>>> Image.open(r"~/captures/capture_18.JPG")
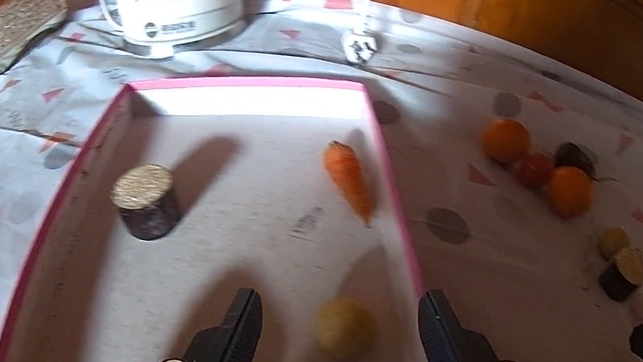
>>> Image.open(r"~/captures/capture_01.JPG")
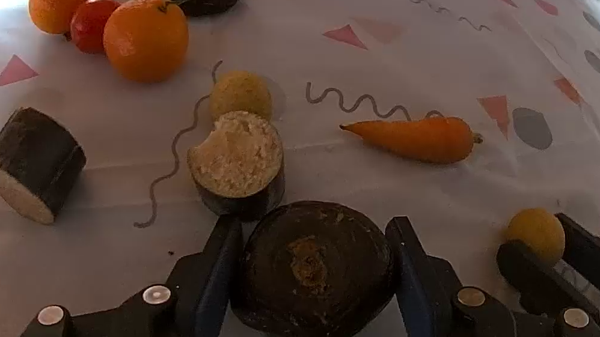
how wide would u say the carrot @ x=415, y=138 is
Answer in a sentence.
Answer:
The real-world width of the carrot @ x=415, y=138 is close to 0.7 inches.
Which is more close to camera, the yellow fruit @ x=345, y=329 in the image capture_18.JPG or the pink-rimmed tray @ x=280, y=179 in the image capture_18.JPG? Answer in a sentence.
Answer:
Of the pink-rimmed tray @ x=280, y=179 in the image capture_18.JPG and the yellow fruit @ x=345, y=329 in the image capture_18.JPG, the one nearer the lens is the yellow fruit.
